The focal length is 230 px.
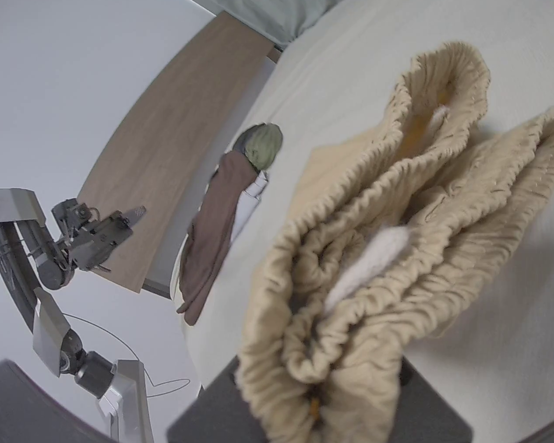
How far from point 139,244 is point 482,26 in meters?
1.132

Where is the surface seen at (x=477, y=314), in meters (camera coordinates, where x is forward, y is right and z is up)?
(0.097, 0.111, -0.060)

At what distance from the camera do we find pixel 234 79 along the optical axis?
3.471 feet

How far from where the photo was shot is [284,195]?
1.209 feet

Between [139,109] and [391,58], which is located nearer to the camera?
[391,58]

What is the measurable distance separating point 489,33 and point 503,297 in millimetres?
247

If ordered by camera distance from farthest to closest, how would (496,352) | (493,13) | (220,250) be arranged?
(220,250) > (493,13) > (496,352)

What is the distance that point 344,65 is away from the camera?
37.1 centimetres

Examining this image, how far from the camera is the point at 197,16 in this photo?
0.990m

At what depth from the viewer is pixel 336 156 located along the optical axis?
0.840 feet

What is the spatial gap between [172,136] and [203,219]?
1.922 feet

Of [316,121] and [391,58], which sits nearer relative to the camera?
[391,58]

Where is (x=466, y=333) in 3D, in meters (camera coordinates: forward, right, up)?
(0.099, 0.105, -0.071)

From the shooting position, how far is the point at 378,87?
249mm

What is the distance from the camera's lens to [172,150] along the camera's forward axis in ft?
3.093

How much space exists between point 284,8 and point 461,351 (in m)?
1.466

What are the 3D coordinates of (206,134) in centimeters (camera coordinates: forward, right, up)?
(100.6, -33.8, 39.3)

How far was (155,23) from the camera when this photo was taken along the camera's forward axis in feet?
2.928

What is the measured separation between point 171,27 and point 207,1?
0.927 ft

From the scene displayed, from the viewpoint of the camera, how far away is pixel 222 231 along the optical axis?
0.488 metres

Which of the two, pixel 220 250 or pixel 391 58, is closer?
pixel 391 58

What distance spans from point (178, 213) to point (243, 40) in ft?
3.335

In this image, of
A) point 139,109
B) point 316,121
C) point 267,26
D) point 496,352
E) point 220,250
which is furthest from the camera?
point 267,26
